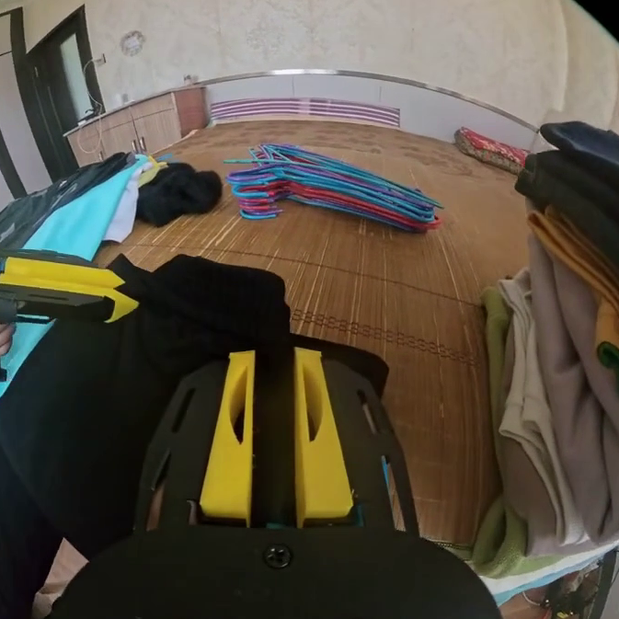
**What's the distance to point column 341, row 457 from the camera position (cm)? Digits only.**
6.7

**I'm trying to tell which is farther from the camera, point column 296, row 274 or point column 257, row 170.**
point column 257, row 170

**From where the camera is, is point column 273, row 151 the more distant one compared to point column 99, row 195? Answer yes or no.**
yes

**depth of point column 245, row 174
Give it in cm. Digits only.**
43.0

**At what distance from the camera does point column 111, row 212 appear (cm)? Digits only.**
39.7

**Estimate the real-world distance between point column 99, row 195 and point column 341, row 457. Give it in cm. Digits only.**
59.9

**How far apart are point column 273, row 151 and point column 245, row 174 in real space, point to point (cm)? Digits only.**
18.7

